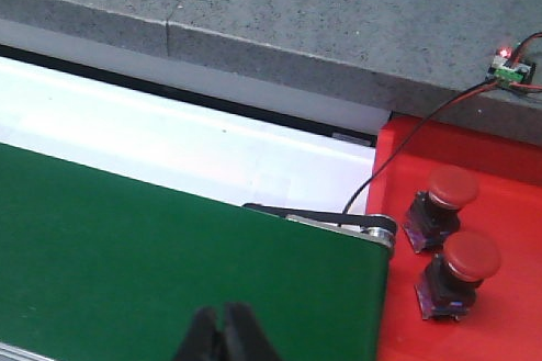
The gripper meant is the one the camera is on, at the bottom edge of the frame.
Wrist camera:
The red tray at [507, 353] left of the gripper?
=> No
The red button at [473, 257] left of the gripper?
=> No
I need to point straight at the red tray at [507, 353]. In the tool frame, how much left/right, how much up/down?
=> Right 21.4 centimeters and down 18.0 centimeters
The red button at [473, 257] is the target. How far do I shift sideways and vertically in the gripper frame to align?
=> Right 17.1 centimeters and down 9.6 centimeters
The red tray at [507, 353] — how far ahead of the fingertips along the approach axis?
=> ~24.7 centimeters
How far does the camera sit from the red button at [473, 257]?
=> ~37.3 centimeters
